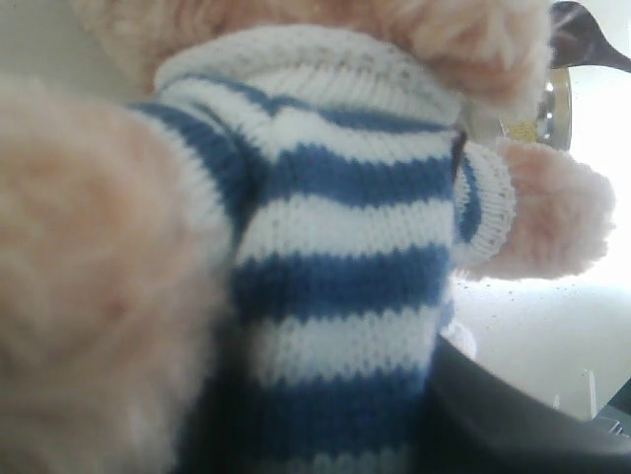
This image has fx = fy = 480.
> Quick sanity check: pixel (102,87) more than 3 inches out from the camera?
yes
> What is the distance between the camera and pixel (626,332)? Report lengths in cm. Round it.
69
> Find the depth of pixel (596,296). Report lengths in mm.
601
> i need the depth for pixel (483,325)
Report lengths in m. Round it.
0.38
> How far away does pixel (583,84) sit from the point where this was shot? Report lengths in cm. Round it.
62
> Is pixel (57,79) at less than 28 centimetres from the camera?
yes
